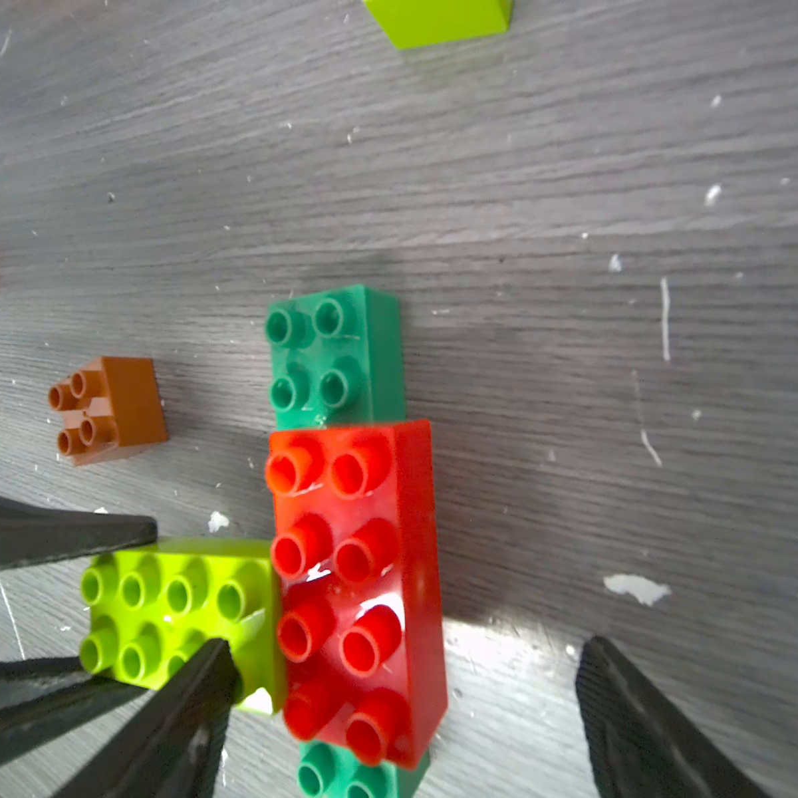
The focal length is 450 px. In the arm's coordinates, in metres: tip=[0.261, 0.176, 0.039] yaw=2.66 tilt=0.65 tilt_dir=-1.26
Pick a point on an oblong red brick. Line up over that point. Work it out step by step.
Oblong red brick: pixel (358, 574)
Spot straight below the gripper: (417, 657)
Offset right in the image ≈ -0.009 m
Offset up in the image ≈ 0.018 m
Image right, in the arm's axes = (cos(yaw), sin(yaw)) = (cos(2.66), sin(2.66)) = (-0.886, 0.463)
Image up, in the arm's axes = (-sin(yaw), cos(yaw)) = (-0.463, -0.886)
Move = offset right × image right + offset up × image up = -0.009 × (-0.886, 0.463) + 0.018 × (-0.463, -0.886) = (0.000, -0.020) m
Target = tip + move = (0.261, 0.176) + (0.000, -0.020) = (0.261, 0.156) m
Length of the move = √(0.000² + (-0.020)²) = 0.02000 m
Lined up before moving (within 0.02 m)? 0.02000 ≥ 0.02, so no
